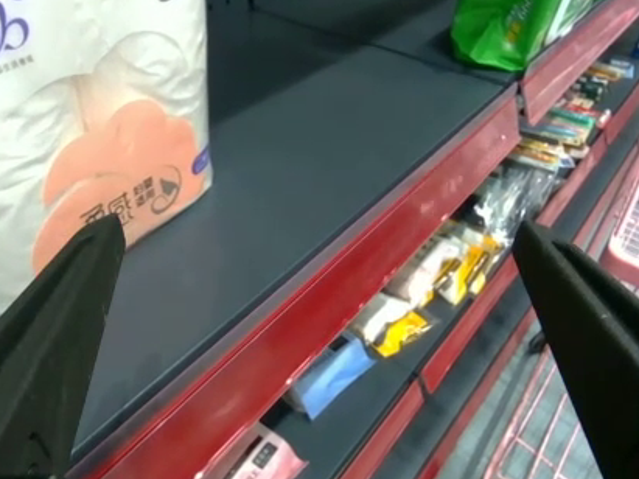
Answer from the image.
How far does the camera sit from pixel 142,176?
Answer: 25.6 cm
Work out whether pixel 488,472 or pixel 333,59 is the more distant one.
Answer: pixel 488,472
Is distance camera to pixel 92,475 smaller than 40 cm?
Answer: yes
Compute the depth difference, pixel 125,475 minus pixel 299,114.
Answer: -19.7 cm
